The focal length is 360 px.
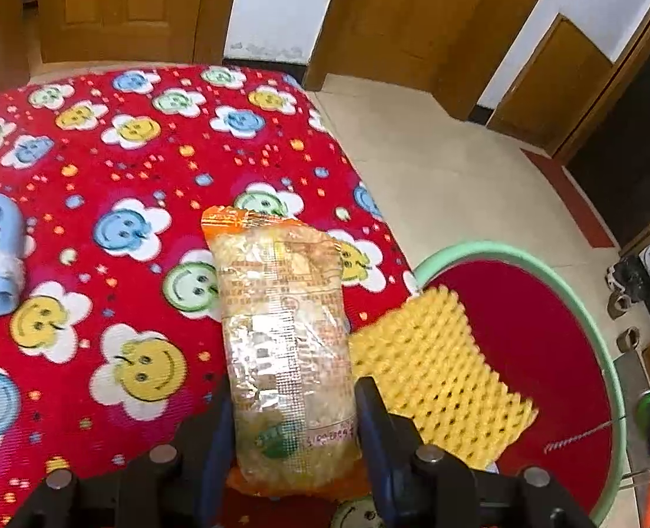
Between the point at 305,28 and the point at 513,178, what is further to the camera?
the point at 513,178

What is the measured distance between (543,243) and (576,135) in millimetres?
1278

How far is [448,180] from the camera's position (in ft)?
4.468

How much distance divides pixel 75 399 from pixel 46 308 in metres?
0.043

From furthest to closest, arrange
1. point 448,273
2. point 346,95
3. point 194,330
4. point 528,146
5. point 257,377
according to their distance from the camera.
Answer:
1. point 528,146
2. point 346,95
3. point 448,273
4. point 194,330
5. point 257,377

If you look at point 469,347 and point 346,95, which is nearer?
point 469,347

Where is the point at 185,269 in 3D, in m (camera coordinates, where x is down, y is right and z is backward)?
(0.002, -0.062, -0.152)

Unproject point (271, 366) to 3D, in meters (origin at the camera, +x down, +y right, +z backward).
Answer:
(0.028, -0.014, -0.096)

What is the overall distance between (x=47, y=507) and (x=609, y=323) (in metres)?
1.806

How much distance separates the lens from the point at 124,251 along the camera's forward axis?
0.486 feet

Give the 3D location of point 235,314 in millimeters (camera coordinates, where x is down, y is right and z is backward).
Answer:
(14, -26, -101)

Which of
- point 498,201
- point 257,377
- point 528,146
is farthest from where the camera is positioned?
point 528,146

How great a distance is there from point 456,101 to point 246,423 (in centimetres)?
207.1

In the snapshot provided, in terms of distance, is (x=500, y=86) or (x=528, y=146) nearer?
(x=500, y=86)

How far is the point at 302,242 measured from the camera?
112 millimetres

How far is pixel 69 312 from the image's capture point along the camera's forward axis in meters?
0.122

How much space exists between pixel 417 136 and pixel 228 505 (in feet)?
5.259

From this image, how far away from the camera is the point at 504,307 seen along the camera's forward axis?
308mm

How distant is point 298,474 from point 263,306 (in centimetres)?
5.0

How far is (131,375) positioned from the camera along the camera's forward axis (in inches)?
4.65

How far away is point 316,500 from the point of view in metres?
0.112

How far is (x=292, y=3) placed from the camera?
42.84 inches

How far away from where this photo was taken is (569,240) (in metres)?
1.493
